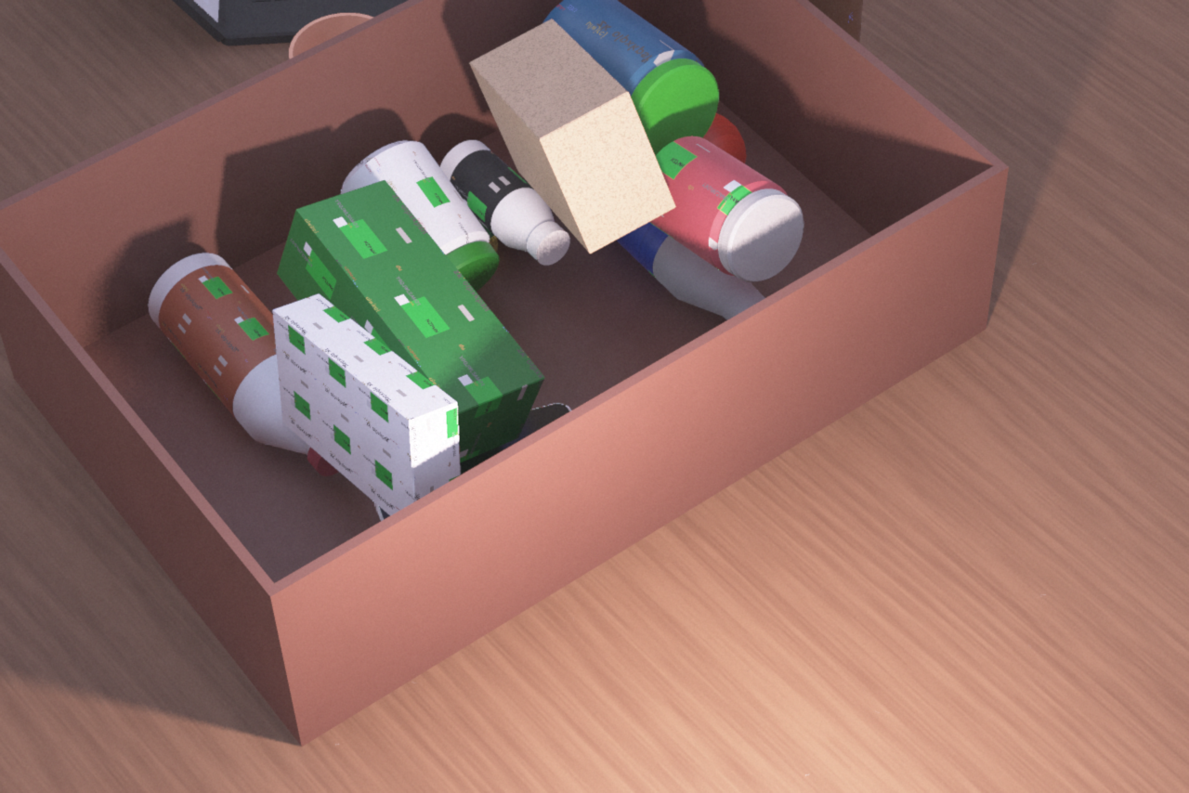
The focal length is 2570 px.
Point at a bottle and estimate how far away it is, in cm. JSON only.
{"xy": [504, 201], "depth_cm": 190.5}
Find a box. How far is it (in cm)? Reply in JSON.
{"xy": [363, 406], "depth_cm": 167.7}
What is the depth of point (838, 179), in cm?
197.1
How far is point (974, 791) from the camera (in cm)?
165.7
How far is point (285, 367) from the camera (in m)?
1.760
